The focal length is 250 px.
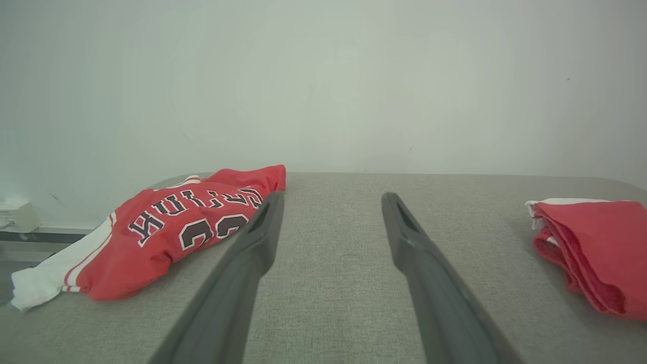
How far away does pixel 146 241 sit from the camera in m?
0.224

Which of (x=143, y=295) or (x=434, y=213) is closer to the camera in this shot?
(x=143, y=295)

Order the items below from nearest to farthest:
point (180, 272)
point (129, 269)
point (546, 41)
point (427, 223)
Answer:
point (129, 269) → point (180, 272) → point (427, 223) → point (546, 41)

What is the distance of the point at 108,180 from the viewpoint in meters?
0.683

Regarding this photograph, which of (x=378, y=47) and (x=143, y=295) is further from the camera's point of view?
(x=378, y=47)

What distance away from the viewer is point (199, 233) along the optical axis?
26.2 centimetres

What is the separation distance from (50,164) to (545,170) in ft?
4.641

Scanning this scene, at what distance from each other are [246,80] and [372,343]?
569mm

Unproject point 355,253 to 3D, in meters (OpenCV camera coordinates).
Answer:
(0.037, 0.088, 0.272)

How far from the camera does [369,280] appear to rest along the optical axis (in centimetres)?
24.1

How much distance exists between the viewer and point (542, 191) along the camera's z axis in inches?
15.90

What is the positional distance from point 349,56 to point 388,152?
259mm

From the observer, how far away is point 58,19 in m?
0.521

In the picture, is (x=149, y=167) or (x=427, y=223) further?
(x=149, y=167)

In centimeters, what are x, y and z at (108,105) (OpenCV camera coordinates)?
(-53.5, -17.0, 60.0)

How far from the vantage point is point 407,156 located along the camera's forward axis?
66.7 centimetres

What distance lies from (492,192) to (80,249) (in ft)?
1.948

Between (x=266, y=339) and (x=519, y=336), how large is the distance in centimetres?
20.7

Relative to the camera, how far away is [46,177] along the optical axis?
26.66 inches

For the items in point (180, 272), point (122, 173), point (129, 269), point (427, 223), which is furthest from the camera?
point (122, 173)

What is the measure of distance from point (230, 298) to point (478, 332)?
0.193 feet

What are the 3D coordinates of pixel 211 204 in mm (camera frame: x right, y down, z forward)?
(-132, 37, 293)

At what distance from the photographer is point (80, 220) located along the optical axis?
73.8 centimetres
